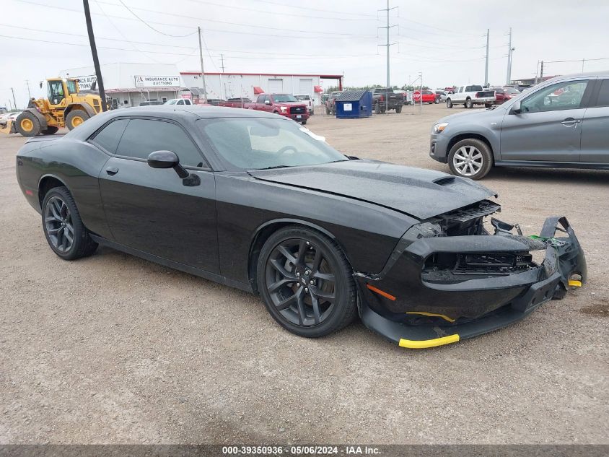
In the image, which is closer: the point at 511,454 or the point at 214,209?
the point at 511,454

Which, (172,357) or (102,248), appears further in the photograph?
(102,248)

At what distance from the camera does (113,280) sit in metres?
4.18

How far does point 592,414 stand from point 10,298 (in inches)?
160

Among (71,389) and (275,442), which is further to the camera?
(71,389)

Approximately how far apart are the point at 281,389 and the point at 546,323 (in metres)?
1.83

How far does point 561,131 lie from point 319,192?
19.4ft

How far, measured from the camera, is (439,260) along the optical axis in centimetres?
280

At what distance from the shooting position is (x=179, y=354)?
295 centimetres

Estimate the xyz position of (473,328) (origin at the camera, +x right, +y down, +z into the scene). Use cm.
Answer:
(100, 59, 283)

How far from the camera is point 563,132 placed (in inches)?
287

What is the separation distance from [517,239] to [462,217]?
362 mm

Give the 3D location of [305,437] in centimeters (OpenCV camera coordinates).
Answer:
(1, 96, 220)

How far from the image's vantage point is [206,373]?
273 cm

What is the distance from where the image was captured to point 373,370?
270 centimetres

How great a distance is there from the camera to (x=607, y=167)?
282 inches

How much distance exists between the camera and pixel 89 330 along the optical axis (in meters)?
3.28

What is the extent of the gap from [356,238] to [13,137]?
28.0 meters

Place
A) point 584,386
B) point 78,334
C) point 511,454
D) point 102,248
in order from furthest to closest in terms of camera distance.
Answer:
point 102,248
point 78,334
point 584,386
point 511,454

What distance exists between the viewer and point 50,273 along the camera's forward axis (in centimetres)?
440

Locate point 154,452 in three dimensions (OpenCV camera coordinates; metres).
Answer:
(-0.67, 1.00, 2.14)

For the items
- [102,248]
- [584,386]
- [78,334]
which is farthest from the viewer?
[102,248]

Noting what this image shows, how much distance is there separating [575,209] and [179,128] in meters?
5.01
